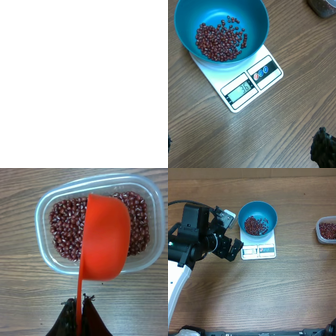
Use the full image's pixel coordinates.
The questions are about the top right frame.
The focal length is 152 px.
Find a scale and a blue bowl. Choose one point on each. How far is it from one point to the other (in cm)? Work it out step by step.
Scale: pixel (273, 79), depth ≈ 34.9 cm
Blue bowl: pixel (187, 19), depth ≈ 28.9 cm
Difference in the image plane ≈ 21.1 cm
Depth difference = 34.9 - 28.9 = 6.0 cm
Straight-line distance = √(difference in the image plane² + depth difference²) = √(21.1² + 6.0²) = 21.9 cm
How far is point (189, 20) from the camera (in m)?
0.296
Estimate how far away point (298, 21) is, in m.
0.408
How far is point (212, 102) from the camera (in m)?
0.334
